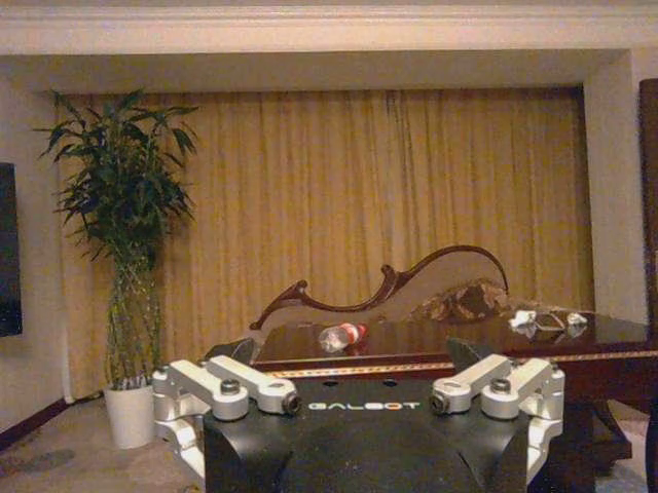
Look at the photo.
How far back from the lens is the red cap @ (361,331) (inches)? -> 47.8
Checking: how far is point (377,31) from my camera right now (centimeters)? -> 239.6
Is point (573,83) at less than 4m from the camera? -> yes
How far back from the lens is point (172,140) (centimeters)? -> 309.9
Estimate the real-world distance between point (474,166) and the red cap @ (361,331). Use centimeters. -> 250.3
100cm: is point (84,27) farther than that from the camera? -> yes
